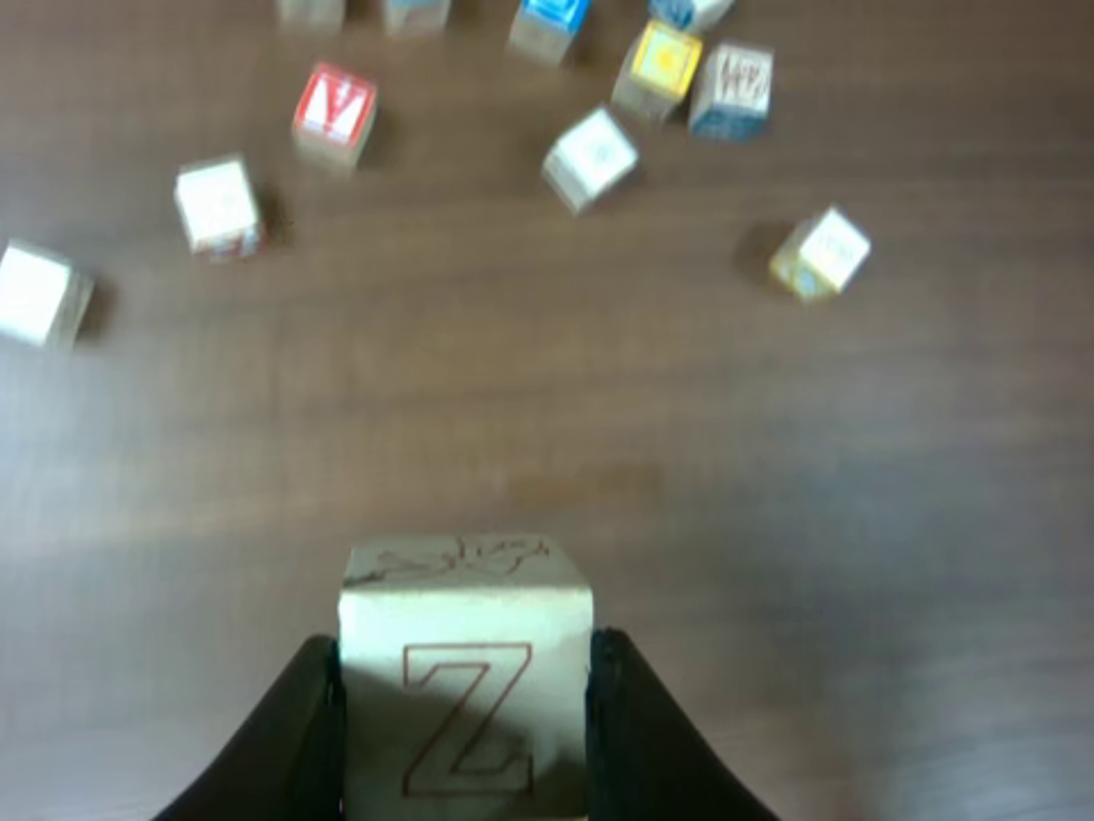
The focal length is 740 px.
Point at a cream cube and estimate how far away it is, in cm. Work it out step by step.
Location: (219, 208)
Opposite edges: (207, 164), (229, 254)
Size in pixels = √((229 - 207)² + (254 - 164)²) = 93 px
True size ≈ 4.1 cm
Distance from the camera = focal length × true size / size in pixels = 740 × 4.1 / 93 = 32.6 cm
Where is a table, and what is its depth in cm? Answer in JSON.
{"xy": [1013, 573], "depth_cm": 40.5}
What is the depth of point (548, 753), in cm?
9.0
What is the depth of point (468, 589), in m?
0.086
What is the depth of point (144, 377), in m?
0.351
